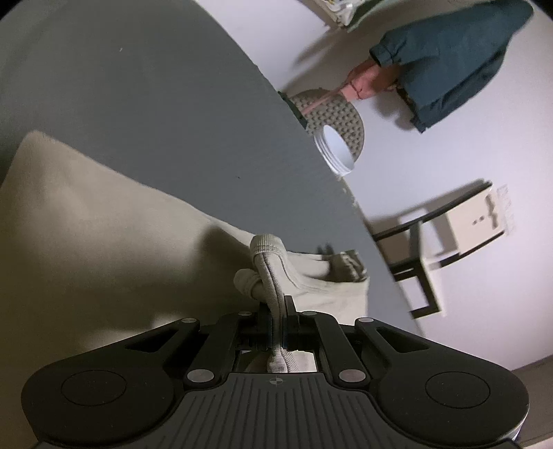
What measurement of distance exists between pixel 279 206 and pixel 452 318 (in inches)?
79.04

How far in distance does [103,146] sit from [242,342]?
132 mm

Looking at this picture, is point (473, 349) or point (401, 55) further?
point (473, 349)

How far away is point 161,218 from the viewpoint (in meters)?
0.134

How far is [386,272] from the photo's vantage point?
37.9 cm

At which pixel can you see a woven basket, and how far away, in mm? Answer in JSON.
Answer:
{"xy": [331, 112], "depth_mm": 1243}

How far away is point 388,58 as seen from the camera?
2.056 feet

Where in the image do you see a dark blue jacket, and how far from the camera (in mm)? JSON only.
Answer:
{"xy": [449, 58], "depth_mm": 577}

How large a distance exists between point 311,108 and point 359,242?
3.422 feet

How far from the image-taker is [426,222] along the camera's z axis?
4.397 feet

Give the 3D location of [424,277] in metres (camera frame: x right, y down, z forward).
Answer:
(0.667, 0.155, 1.018)

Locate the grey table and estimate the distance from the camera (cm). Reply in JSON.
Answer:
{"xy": [155, 114], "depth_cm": 15.6}

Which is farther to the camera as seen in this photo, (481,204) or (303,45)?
(481,204)

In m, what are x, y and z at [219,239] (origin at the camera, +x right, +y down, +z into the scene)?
(-0.035, -0.002, 0.161)

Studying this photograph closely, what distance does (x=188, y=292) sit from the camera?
0.137m

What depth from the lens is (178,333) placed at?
83 mm

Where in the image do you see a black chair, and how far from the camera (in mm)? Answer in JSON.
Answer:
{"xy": [414, 255], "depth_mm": 1039}

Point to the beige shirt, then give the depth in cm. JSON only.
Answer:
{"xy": [103, 235], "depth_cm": 10.8}

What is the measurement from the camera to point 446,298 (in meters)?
1.532

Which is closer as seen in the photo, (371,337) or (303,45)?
(371,337)

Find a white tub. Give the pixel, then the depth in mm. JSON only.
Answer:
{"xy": [337, 148], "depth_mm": 1058}

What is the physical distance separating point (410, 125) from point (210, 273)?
139.8cm

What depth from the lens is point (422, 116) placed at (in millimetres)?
951
